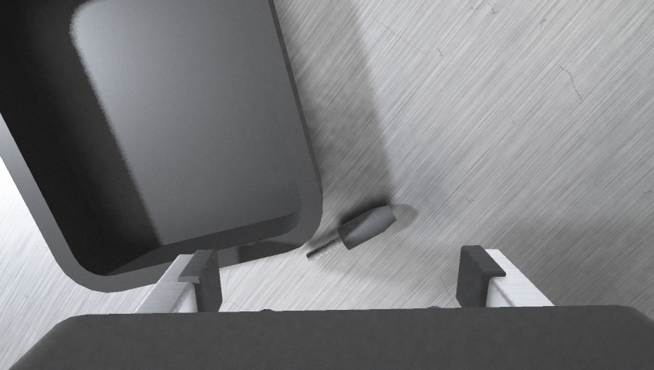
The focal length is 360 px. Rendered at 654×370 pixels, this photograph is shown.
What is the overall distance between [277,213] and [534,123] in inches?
4.40

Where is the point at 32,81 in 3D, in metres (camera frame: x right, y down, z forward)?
(-0.111, -0.039, 0.137)

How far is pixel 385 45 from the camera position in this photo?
138 mm

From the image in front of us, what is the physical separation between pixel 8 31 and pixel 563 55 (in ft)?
0.68

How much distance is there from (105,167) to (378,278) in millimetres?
126

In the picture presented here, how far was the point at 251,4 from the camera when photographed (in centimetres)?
11.2

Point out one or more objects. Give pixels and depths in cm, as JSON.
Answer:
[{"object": "plug", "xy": [357, 231], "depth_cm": 14.9}, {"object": "tray", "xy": [154, 134], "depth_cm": 14.3}]

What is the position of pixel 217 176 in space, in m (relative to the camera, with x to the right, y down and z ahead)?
(-0.045, -0.004, 0.148)

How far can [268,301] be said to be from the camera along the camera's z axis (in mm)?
170

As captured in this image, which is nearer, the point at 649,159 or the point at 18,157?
the point at 18,157

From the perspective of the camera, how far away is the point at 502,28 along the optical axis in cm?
13.6

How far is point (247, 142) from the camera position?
0.475ft

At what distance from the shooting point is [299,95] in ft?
0.47

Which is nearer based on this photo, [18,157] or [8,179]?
[18,157]

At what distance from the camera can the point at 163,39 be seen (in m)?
0.13

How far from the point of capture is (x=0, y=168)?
0.490 ft

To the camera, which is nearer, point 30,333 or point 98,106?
point 98,106

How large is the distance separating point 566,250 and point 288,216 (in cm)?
12.6
